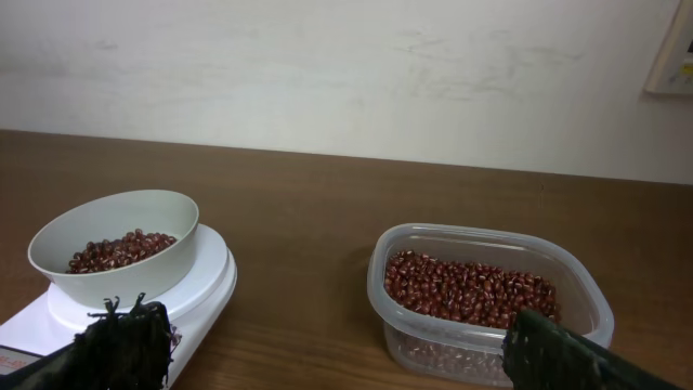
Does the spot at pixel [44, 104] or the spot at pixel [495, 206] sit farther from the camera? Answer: Of the two, the spot at pixel [44, 104] and the spot at pixel [495, 206], the farther is the spot at pixel [44, 104].
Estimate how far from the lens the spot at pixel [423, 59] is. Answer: The spot at pixel [423, 59] sits 53.8 centimetres from the camera.
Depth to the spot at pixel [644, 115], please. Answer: The camera is separated from the spot at pixel [644, 115] by 51.9 centimetres.
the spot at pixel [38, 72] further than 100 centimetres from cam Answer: no
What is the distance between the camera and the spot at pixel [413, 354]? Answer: Along the camera's viewing axis, the spot at pixel [413, 354] is 25.5 centimetres out.
